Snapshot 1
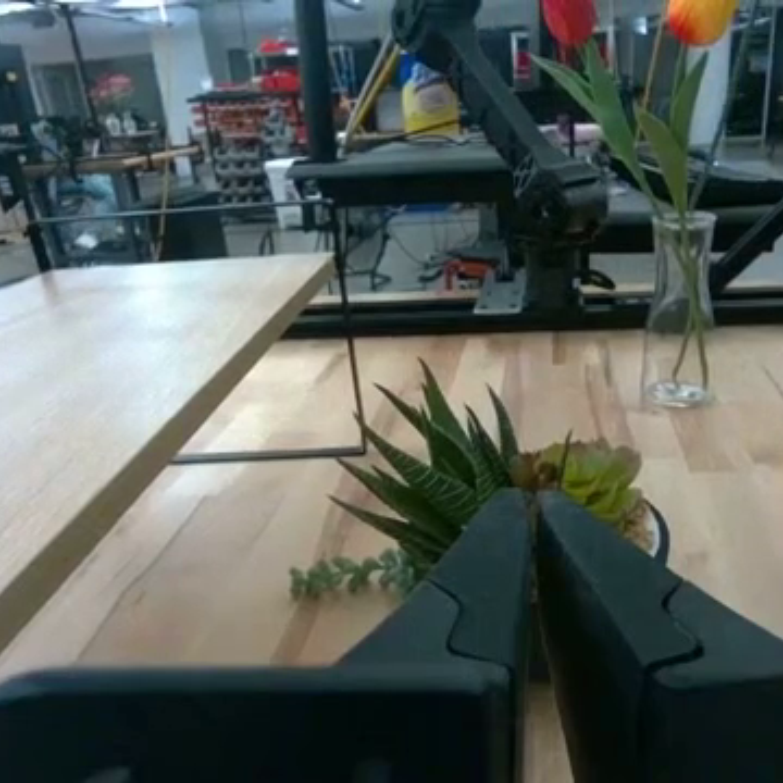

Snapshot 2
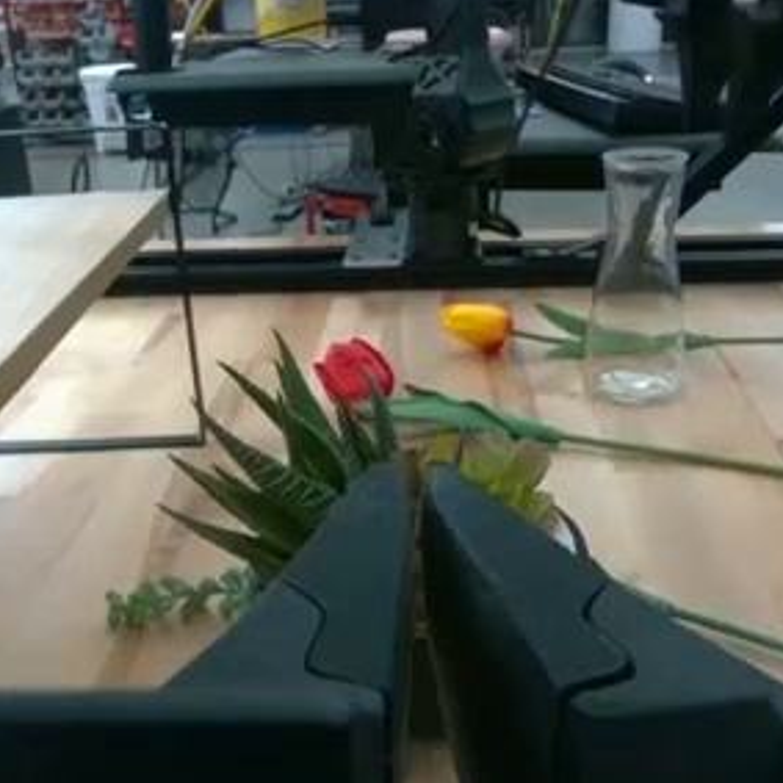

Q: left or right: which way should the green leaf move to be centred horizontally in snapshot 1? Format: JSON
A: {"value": "left"}
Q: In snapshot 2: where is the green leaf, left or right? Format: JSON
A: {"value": "left"}
